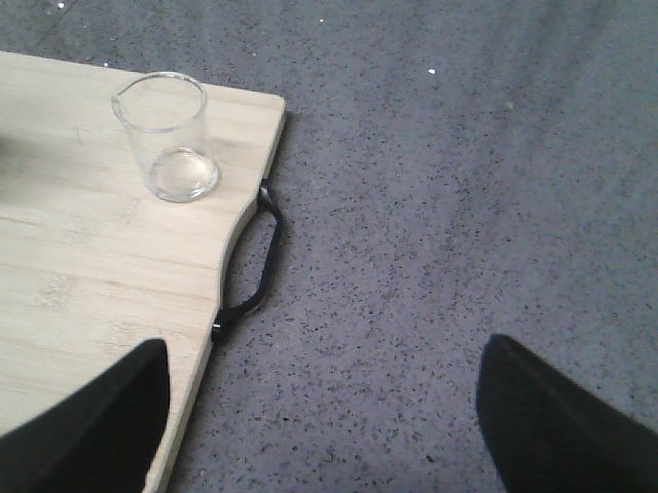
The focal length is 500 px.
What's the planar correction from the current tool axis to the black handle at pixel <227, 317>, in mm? 54 millimeters to the left; 63 millimeters down
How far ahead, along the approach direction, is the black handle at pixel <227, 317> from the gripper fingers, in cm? 13.6 centimeters
